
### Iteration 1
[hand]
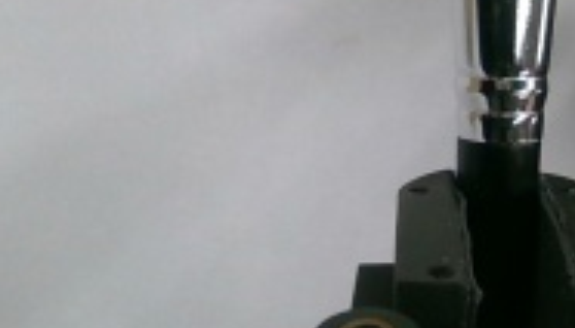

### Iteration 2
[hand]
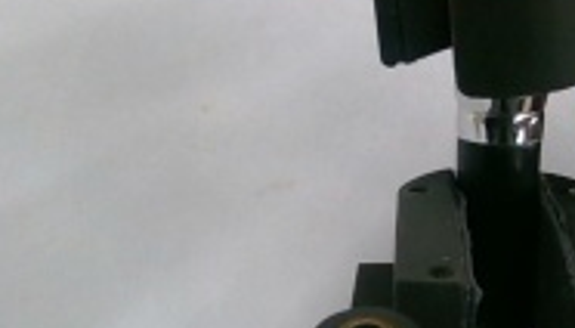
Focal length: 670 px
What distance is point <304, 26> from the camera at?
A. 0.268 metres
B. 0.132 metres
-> A
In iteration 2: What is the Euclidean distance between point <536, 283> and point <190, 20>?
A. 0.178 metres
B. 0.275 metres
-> A
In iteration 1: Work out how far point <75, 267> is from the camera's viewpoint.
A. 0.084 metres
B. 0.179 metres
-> B
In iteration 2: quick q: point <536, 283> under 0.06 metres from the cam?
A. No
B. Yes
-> A
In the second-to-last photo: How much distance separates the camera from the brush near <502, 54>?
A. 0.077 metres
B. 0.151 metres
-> A
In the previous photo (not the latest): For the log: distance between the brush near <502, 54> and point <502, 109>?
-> 0.007 metres
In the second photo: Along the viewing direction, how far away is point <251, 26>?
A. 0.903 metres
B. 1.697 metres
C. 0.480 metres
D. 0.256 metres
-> D
